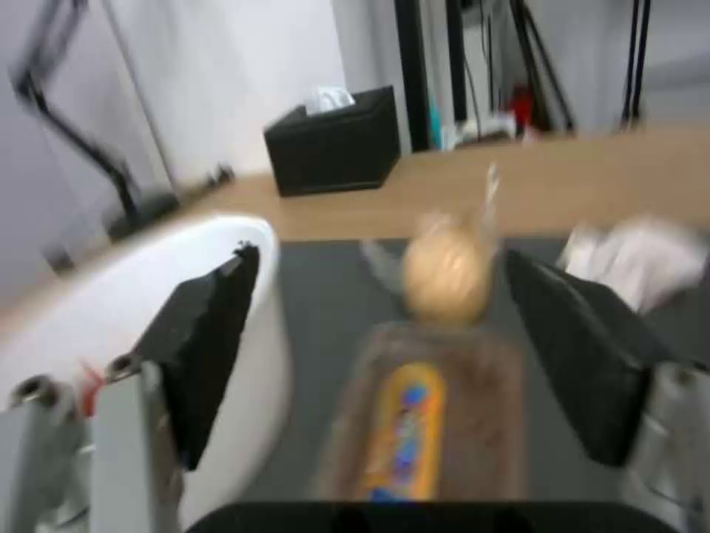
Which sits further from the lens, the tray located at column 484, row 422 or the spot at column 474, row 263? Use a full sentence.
Comparing how far the spot at column 474, row 263 and the tray located at column 484, row 422 are from the camera, the farther is the spot at column 474, row 263.
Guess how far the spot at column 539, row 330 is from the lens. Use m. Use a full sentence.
The range from the camera to the spot at column 539, row 330 is 0.113 metres.
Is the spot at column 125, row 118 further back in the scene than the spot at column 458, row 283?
Yes
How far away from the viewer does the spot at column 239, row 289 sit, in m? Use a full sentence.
The camera is separated from the spot at column 239, row 289 by 0.117 metres.
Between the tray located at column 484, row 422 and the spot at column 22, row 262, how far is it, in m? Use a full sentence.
Measured point to point, the spot at column 22, row 262 and the tray located at column 484, row 422 are 1.152 metres apart.
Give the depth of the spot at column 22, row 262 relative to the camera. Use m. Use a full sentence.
The camera sees the spot at column 22, row 262 at a depth of 0.909 metres.
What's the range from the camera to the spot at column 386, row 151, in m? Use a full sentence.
The z-distance from the camera to the spot at column 386, row 151 is 0.600 metres.
